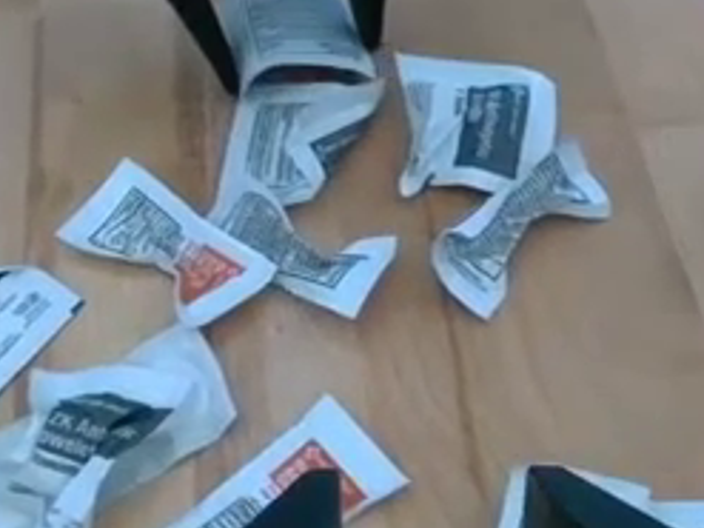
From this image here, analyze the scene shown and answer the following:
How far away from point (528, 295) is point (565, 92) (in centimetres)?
7.7

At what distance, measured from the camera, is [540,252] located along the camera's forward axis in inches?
10.32

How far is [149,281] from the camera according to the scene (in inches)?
10.34

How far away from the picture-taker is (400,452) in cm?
23.0

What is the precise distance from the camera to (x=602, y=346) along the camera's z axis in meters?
0.245

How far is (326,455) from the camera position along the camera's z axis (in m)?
0.230

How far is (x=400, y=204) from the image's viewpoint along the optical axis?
273mm

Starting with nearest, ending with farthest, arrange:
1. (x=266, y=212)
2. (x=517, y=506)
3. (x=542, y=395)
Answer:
1. (x=517, y=506)
2. (x=542, y=395)
3. (x=266, y=212)

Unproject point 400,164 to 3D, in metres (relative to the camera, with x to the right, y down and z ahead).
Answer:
(0.014, -0.030, 0.282)

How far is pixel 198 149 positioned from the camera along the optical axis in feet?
0.953

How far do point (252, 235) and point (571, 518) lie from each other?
0.186m

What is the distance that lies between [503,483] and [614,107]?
0.131m

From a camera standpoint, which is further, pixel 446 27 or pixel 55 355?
pixel 446 27

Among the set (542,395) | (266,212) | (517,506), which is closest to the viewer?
(517,506)

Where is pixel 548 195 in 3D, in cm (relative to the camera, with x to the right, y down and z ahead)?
(5.6, -1.9, 26.5)

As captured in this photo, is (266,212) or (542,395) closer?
(542,395)

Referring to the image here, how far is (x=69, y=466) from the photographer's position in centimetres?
22.6

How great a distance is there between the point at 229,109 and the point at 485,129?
82 mm

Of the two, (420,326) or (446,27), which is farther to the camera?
(446,27)

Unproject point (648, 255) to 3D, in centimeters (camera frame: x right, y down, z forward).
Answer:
(8.3, -0.2, 26.0)

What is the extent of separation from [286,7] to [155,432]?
15.6cm

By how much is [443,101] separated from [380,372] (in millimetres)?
91

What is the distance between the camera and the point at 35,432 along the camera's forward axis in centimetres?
23.3
